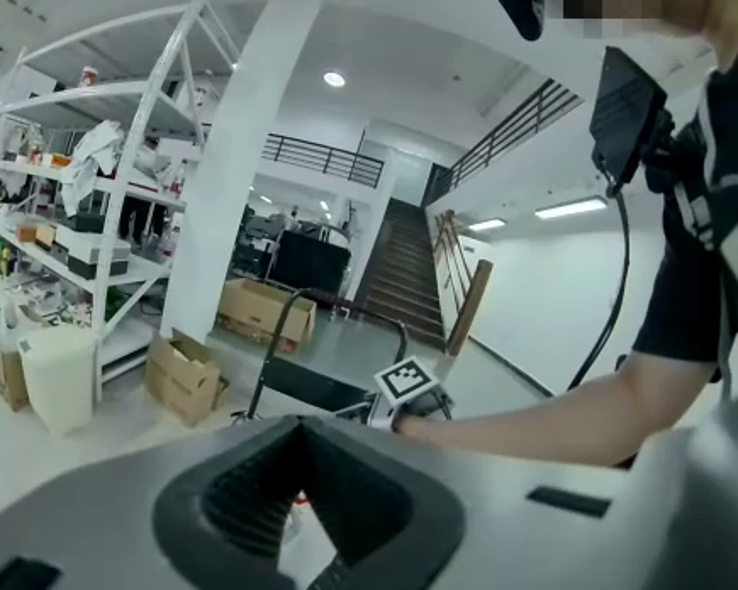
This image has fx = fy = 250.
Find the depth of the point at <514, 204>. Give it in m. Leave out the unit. 4.12
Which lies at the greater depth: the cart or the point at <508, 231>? point at <508, 231>
